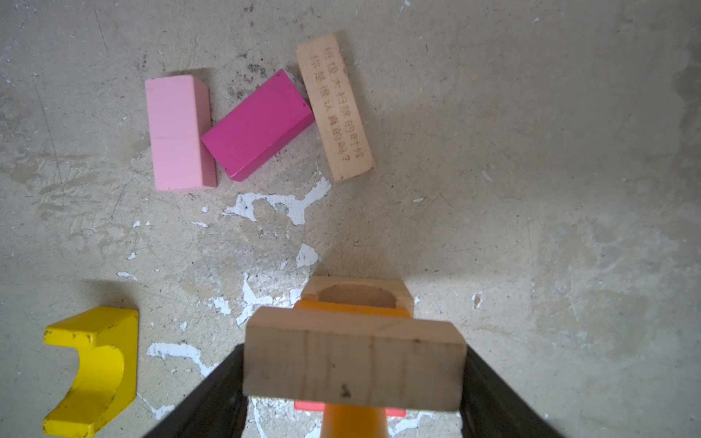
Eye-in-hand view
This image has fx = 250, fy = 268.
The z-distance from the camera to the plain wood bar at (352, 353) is 80 mm.
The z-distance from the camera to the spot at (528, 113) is 150 mm.
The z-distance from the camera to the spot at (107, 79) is 157 mm.
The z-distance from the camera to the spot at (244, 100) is 140 mm.
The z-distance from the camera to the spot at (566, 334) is 155 mm.
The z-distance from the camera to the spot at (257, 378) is 80 mm.
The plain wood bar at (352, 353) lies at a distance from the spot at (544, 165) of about 156 mm.
